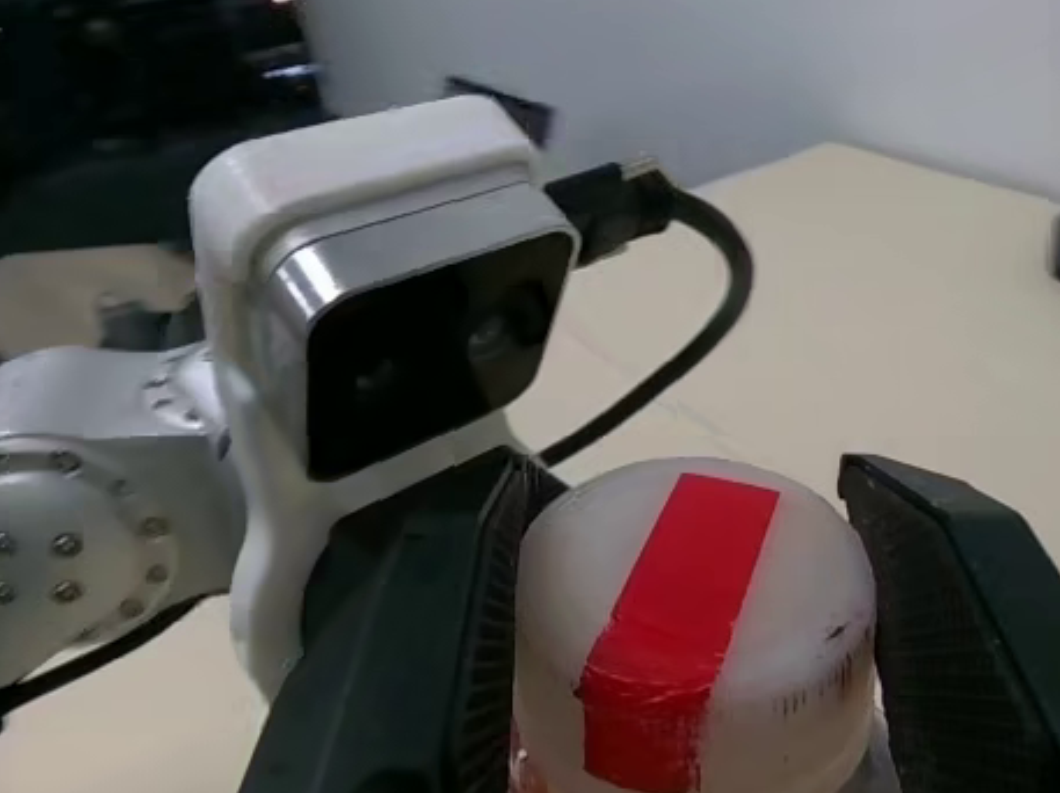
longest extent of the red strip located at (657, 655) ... 0.03 m
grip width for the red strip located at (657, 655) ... 0.01 m
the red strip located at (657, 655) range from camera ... 0.08 m
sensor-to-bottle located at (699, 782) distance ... 0.08 m
